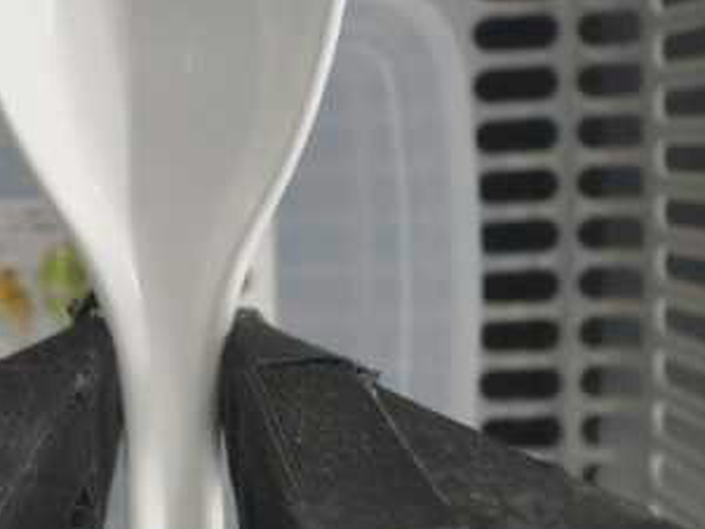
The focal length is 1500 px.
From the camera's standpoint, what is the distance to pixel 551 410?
1.501 feet

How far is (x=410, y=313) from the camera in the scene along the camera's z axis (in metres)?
0.37

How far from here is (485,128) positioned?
44.9cm

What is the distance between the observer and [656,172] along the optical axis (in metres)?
0.43

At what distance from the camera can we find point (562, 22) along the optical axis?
0.44 m

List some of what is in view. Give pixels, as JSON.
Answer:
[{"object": "glossy white chinese spoon", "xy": [144, 88]}]

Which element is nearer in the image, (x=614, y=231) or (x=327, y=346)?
(x=327, y=346)

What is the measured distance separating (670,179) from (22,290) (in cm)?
18.5

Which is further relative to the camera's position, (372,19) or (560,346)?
(560,346)

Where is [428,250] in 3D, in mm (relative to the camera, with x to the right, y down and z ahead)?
(18, -3, 365)

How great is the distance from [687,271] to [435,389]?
97 millimetres

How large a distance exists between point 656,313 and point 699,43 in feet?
0.26

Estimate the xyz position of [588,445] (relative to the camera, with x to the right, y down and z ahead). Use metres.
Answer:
(0.071, 0.055, 0.461)

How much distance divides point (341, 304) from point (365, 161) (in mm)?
35

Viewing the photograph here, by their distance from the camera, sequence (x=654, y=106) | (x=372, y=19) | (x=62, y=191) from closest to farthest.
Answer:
(x=62, y=191) → (x=372, y=19) → (x=654, y=106)

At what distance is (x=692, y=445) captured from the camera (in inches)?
16.76

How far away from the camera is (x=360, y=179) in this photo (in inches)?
14.21

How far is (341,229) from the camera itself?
0.36 metres
